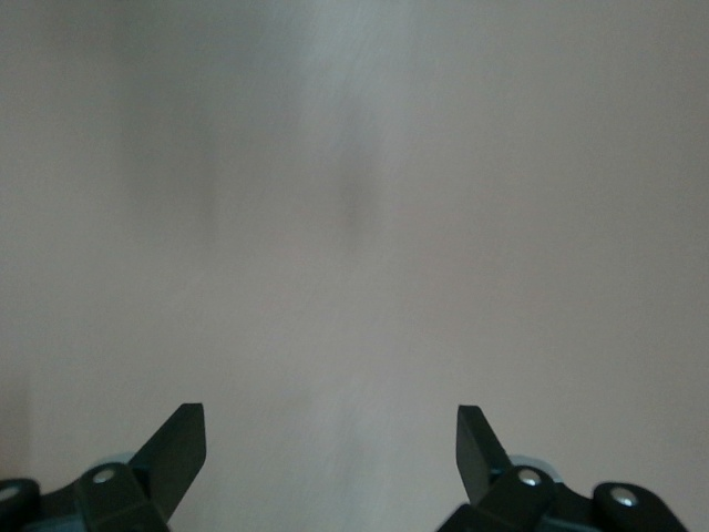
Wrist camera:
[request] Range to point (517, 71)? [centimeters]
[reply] 30.6 cm.
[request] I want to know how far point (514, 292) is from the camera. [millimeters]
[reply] 317 mm.
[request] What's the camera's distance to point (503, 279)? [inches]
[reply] 12.4 in.
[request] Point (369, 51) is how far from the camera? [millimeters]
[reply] 291 mm.
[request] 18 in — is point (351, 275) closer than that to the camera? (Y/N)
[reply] Y.
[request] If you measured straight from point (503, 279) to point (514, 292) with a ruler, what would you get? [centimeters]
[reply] 1.3 cm.
